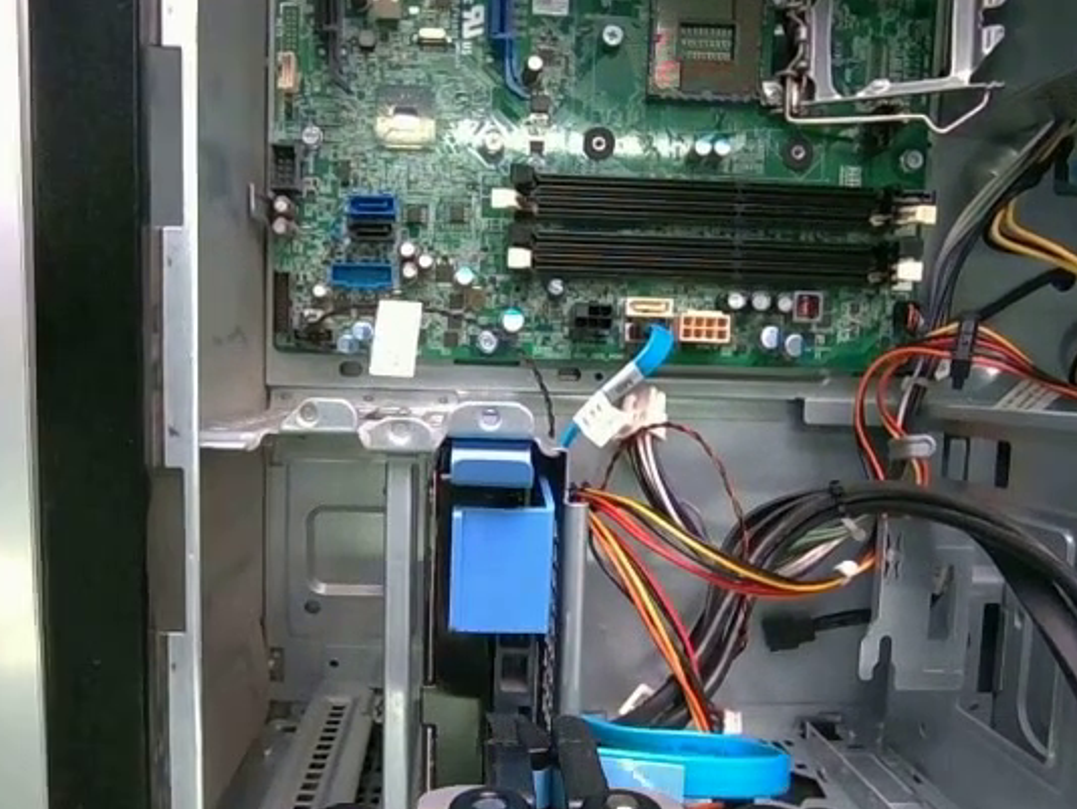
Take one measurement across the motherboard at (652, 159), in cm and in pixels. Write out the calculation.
Real size ≈ 24.3 cm
Edges: (269, 159), (926, 159)
Size in pixels = 926 - 269 = 657 px
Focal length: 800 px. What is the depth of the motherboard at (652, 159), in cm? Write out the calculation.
Distance = focal length × real size / size in pixels = 800 × 24.3 / 657 = 29.6 cm
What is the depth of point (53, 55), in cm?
13.6
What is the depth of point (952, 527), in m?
0.25
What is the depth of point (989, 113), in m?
0.28
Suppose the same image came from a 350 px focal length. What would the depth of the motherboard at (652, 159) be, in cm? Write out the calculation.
Distance = focal length × real size / size in pixels = 350 × 24.3 / 657 = 12.9 cm
